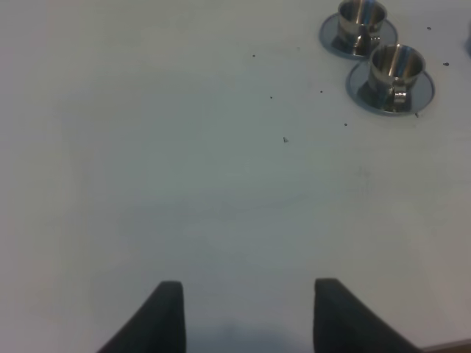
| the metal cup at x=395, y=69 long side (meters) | 0.083 |
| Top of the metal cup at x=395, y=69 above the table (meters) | 0.040 |
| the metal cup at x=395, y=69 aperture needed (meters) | 0.052 |
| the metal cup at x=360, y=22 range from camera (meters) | 0.596 |
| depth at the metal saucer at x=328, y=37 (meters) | 0.614 |
